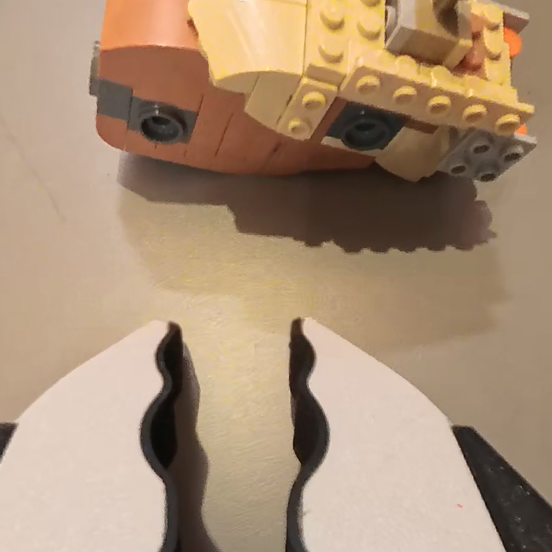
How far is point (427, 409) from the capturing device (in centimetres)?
9.6

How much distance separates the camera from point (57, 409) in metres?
0.09

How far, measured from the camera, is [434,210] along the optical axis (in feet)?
0.54

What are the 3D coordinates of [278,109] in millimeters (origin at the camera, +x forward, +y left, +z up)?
(129, 0, 34)

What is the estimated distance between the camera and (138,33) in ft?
0.42

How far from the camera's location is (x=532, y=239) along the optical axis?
16.2 cm

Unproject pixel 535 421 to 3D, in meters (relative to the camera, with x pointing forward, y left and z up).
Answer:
(0.141, -0.065, -0.038)

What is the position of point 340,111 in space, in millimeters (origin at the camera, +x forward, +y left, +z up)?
(137, -14, 35)

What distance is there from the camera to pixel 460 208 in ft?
0.54

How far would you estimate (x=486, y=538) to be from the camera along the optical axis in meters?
0.07

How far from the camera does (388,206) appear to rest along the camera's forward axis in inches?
6.50

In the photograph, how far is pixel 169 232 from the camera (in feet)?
0.53
